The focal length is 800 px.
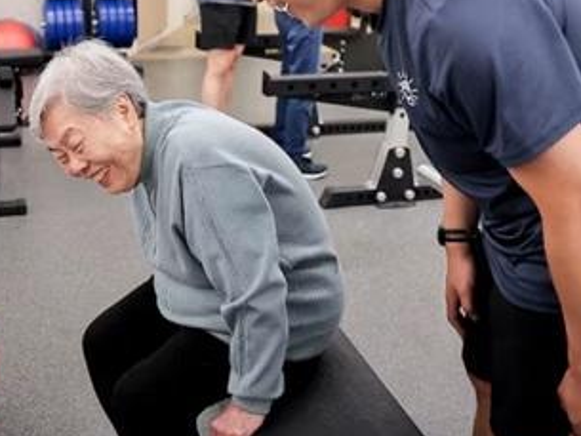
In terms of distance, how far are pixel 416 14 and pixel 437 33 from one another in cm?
4

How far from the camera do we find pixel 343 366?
1.34 m

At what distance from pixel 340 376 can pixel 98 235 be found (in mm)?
1862

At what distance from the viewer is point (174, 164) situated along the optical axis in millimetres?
1172

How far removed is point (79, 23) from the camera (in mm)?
5431

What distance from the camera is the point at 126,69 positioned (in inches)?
48.0

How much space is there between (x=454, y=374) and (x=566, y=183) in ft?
4.60

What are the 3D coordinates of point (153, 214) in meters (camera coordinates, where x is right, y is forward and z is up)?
(-0.23, 1.32, 0.01)

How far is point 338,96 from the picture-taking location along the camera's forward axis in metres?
2.93

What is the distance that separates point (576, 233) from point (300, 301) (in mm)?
533

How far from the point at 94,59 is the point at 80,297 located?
1415 millimetres

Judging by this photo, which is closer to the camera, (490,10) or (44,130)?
(490,10)

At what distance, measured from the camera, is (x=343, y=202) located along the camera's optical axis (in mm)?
3350

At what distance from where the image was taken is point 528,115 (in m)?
0.81

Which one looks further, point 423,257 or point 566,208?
point 423,257

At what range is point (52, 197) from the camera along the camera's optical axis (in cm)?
337

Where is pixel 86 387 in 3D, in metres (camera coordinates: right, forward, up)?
(-0.52, 2.00, -0.44)

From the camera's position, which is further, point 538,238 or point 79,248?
point 79,248

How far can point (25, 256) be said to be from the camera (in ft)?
9.01

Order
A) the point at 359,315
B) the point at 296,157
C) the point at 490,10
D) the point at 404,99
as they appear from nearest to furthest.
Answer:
the point at 490,10
the point at 404,99
the point at 359,315
the point at 296,157

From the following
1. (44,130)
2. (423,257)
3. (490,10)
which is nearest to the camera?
(490,10)

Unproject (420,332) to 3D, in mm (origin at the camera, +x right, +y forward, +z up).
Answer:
(366, 2374, -329)

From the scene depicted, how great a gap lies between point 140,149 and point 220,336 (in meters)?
0.33
